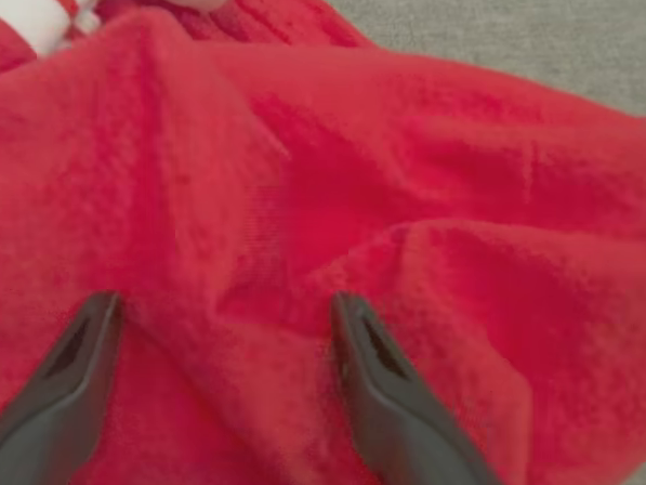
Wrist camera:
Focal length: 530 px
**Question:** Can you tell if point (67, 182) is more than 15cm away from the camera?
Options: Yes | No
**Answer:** No

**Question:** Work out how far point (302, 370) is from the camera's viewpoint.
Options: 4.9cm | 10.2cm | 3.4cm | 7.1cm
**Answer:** 10.2cm

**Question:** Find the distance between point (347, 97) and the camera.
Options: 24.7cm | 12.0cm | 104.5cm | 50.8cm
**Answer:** 12.0cm

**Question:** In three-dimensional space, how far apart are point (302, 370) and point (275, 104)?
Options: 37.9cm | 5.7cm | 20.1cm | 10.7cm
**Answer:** 5.7cm

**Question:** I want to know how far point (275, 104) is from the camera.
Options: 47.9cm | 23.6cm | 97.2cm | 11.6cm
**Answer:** 11.6cm

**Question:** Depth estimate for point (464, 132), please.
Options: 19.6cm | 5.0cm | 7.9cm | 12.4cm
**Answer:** 12.4cm

